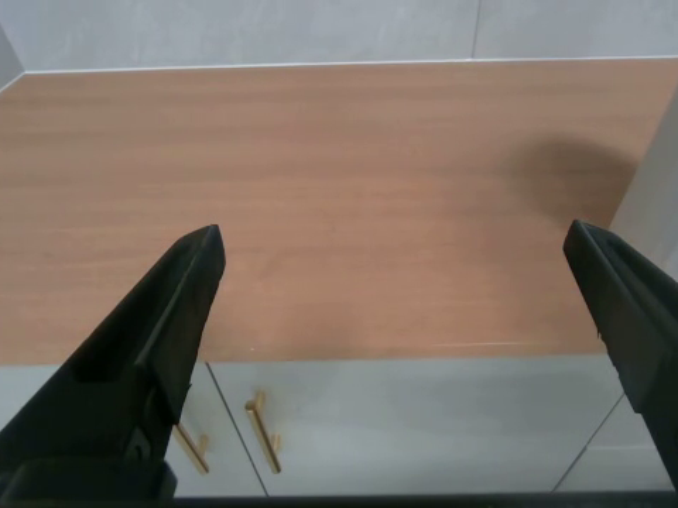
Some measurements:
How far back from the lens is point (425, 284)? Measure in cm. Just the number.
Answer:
40.7
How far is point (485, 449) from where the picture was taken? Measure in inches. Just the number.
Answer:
20.9
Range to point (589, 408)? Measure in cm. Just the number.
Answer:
45.8
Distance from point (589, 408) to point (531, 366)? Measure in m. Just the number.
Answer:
0.131
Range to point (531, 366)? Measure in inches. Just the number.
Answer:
15.3
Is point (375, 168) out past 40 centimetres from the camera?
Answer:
yes
